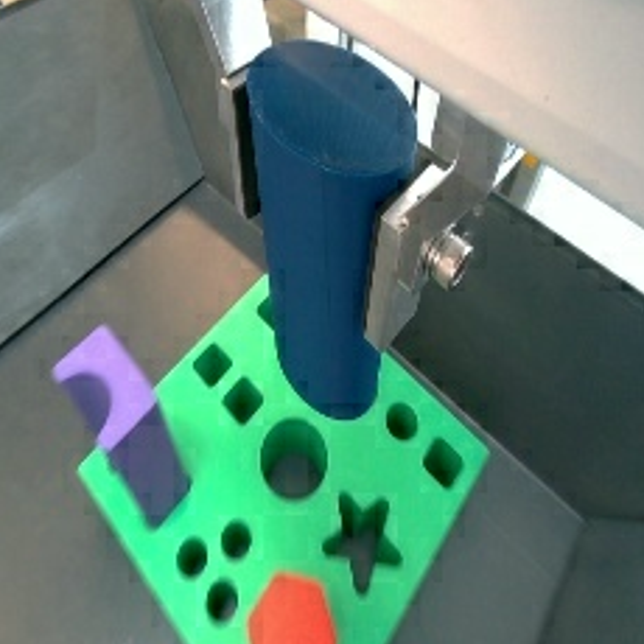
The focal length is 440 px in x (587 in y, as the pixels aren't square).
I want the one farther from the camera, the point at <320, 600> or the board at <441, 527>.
The board at <441, 527> is more distant.
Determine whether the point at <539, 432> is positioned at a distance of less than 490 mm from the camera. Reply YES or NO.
YES
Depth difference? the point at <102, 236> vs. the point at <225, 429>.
Looks like 134 mm.
